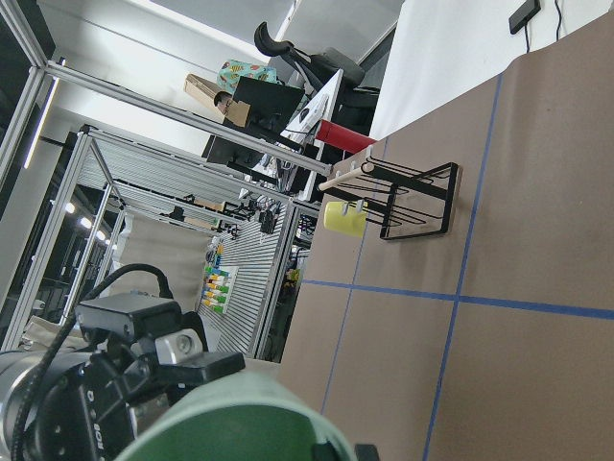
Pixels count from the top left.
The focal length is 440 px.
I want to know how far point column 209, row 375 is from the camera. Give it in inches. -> 7.3
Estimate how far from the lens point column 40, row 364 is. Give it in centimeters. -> 26.3
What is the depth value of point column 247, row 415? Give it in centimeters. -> 19.4
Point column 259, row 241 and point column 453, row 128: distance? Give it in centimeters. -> 167.1
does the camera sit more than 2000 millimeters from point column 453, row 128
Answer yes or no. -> No.
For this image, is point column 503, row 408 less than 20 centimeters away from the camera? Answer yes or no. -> No.
